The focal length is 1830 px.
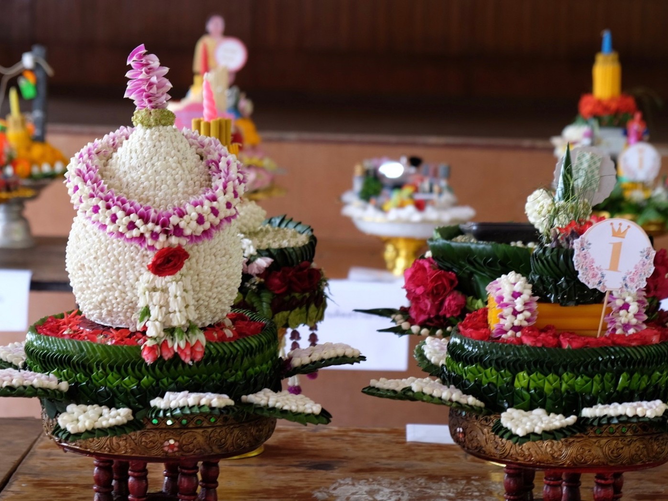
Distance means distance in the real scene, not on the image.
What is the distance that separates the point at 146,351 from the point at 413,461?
0.91m

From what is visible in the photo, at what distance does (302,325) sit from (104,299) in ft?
3.40

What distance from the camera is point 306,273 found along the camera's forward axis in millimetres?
2815

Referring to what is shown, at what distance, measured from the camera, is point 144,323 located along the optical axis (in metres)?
2.01

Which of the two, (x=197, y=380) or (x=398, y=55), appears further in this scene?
(x=398, y=55)

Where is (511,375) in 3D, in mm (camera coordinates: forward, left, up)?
(2074, -201, -142)

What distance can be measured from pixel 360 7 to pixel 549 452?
11.5 metres

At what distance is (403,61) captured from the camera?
13559 millimetres

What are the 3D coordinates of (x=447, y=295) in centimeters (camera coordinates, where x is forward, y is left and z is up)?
(255, -16, -6)

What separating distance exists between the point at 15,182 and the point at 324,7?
28.9ft

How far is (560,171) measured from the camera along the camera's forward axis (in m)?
2.39

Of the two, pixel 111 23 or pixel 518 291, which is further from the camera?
pixel 111 23

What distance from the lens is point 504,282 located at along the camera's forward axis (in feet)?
7.05

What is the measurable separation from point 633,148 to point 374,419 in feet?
4.36

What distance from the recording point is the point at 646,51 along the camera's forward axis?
13.4m

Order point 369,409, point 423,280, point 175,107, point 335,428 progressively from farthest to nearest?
point 369,409 → point 175,107 → point 335,428 → point 423,280

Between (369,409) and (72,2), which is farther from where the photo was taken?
(72,2)

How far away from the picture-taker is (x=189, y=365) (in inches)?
79.5

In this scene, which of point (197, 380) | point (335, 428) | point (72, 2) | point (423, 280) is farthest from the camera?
point (72, 2)

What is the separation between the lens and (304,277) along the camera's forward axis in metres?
2.80

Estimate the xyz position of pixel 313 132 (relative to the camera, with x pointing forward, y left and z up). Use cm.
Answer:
(887, 10, 57)

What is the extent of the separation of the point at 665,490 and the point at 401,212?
98.6 inches

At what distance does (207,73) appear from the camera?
2.79m
